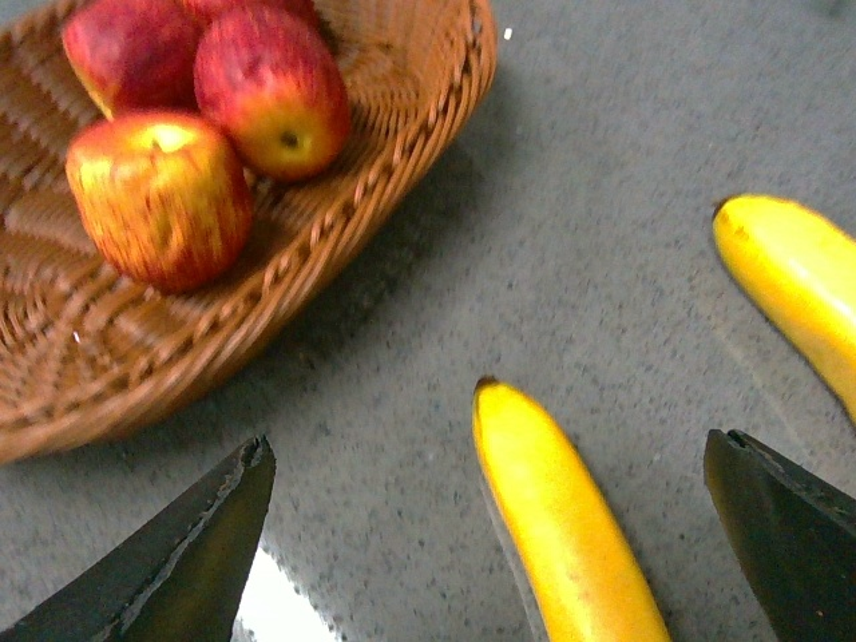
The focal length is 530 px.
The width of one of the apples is 63 millimeters.
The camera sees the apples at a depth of 197 millimeters.
